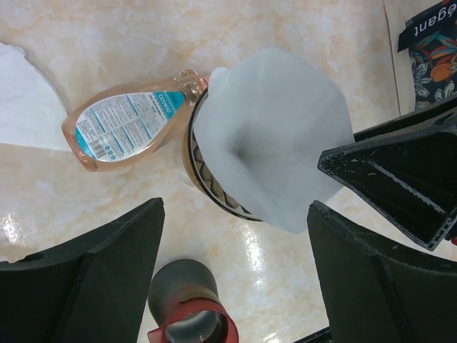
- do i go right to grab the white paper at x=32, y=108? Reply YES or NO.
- NO
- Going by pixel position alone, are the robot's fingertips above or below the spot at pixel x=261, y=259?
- Above
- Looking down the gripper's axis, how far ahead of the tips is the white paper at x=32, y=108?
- Roughly 6.9 inches
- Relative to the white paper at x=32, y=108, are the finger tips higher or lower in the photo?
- Lower
